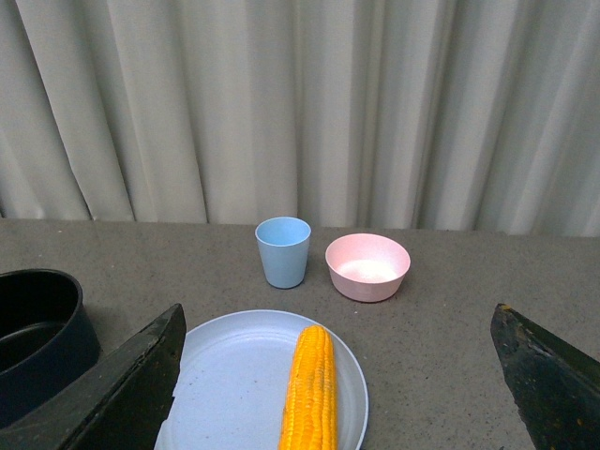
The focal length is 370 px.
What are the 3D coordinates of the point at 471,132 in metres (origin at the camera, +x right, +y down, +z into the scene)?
(0.280, -0.159, 0.609)

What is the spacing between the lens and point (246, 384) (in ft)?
1.320

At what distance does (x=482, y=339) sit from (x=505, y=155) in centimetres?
36.0

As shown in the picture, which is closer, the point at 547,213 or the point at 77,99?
the point at 77,99

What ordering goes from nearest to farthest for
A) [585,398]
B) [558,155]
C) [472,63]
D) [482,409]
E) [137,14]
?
[585,398]
[482,409]
[137,14]
[472,63]
[558,155]

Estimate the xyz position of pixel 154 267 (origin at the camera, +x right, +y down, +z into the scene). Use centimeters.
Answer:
(-23.6, 6.1, 60.0)

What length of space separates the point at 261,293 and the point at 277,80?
12.91 inches

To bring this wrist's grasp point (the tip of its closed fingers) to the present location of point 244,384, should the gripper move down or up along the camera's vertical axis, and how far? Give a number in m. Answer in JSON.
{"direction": "down", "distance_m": 0.146}

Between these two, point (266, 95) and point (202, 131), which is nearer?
point (266, 95)

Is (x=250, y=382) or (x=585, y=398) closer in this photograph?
(x=585, y=398)

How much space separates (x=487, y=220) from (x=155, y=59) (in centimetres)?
64.8

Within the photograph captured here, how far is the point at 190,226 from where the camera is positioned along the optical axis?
2.332 ft

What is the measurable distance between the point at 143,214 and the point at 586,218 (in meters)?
0.826

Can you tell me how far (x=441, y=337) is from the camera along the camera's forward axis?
46.3 centimetres

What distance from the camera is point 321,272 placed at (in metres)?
0.585

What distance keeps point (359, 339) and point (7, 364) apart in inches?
16.49

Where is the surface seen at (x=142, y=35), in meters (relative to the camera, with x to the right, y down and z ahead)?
(-0.231, -0.285, 0.541)

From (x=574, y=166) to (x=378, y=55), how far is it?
1.271ft

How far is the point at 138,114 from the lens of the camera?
1.980 feet

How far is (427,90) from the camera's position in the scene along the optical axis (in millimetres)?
574

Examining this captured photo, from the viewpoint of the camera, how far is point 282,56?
56.4cm

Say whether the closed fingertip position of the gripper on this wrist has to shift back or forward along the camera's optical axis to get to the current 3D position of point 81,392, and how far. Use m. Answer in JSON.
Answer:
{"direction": "back", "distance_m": 0.033}

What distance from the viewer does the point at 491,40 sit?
536 millimetres

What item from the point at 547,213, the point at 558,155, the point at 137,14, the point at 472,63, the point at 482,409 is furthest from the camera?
the point at 547,213

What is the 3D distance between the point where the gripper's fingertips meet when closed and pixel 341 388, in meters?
0.321

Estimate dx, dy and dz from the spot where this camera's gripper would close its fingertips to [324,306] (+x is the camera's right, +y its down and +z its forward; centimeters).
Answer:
(2.6, 8.4, 41.8)

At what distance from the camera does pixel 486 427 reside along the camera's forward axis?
36.2cm
